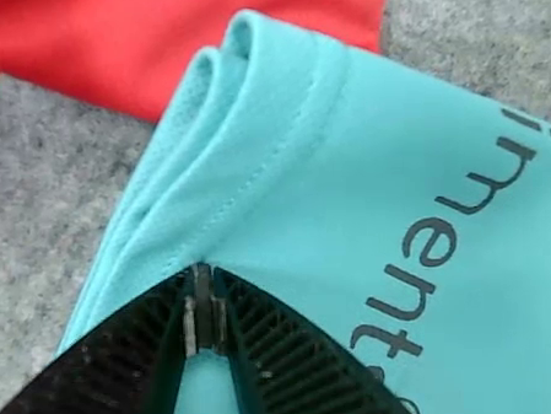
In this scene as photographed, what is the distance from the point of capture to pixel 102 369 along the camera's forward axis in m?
0.093

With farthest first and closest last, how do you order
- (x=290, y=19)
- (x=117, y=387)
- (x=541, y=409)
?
1. (x=541, y=409)
2. (x=290, y=19)
3. (x=117, y=387)

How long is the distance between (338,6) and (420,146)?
0.034m

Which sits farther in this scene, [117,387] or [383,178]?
[383,178]

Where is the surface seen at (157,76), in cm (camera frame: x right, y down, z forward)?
(-2.3, -2.5, 10.5)

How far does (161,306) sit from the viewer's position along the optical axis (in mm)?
113

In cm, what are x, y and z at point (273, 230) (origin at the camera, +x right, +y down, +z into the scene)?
(-0.1, 0.5, 12.6)

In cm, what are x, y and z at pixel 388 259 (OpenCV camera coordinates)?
(2.6, 1.2, 13.0)

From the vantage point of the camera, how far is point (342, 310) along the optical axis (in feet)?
0.427

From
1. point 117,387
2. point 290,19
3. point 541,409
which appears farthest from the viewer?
point 541,409

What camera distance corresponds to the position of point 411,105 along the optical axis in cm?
11.8

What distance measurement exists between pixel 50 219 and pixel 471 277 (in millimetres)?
98

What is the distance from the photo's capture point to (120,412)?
3.30 inches

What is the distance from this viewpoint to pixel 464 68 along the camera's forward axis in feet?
0.456

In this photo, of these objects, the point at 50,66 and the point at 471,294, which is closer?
the point at 50,66

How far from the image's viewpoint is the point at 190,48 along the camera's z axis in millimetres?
107

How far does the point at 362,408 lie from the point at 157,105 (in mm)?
66

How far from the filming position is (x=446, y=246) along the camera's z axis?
131mm

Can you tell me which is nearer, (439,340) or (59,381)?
(59,381)

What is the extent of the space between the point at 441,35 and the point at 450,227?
0.047 metres

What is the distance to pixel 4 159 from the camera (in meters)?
0.125

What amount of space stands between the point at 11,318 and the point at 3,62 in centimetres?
6.3

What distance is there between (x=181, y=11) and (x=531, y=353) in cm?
11.0
